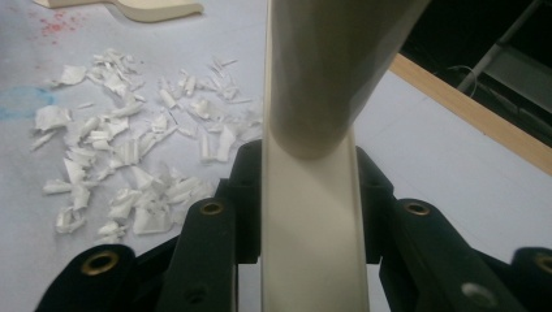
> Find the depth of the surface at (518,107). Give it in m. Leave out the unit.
1.352
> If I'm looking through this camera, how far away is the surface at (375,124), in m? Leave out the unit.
0.315
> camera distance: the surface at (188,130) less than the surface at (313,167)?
Nope
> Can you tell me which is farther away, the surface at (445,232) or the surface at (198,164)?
surface at (198,164)
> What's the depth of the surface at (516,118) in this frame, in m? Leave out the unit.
1.389
